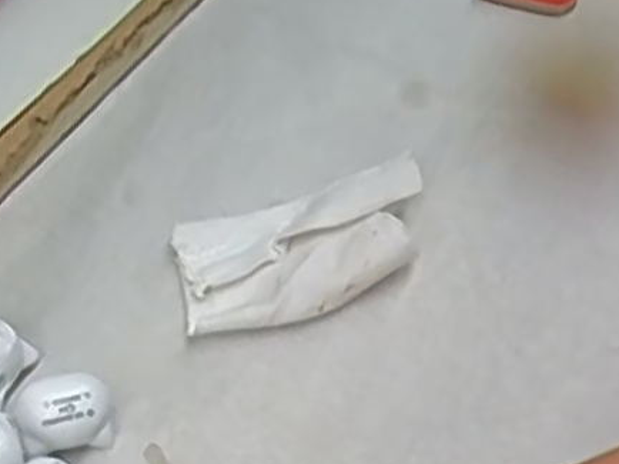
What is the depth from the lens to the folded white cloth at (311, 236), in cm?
30.1
